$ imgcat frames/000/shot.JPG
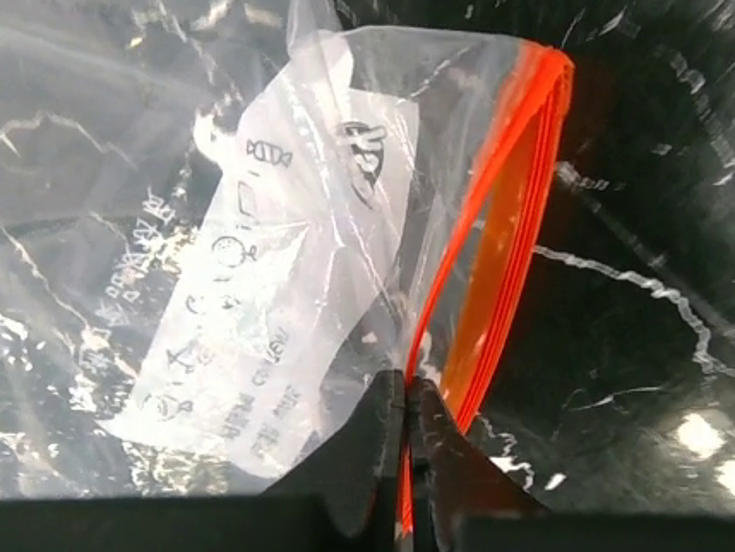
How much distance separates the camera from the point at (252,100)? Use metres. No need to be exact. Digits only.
0.18
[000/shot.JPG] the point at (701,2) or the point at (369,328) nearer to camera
point at (701,2)
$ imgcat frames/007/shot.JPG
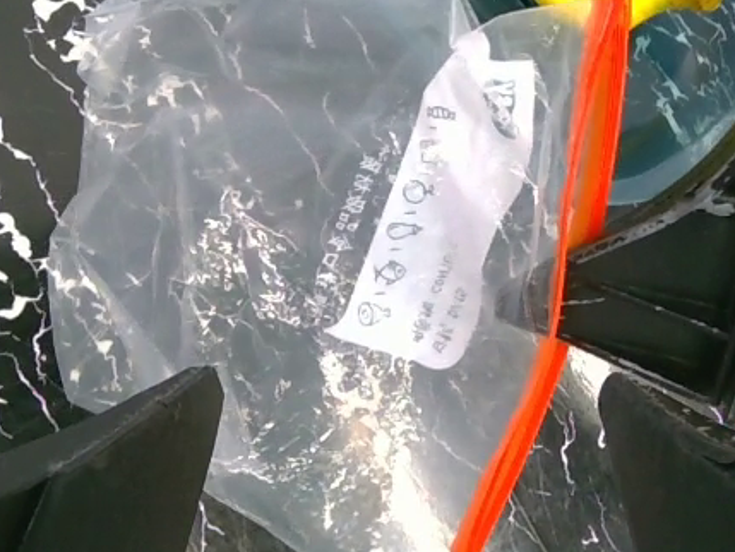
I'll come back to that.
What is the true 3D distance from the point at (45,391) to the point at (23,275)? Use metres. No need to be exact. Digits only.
0.06
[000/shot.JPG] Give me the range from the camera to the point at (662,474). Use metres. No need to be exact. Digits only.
0.16
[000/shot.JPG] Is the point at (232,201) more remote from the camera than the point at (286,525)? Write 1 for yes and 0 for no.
1
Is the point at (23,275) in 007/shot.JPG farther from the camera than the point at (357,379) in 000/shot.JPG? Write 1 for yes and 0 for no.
1
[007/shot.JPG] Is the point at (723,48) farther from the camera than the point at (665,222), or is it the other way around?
point at (723,48)
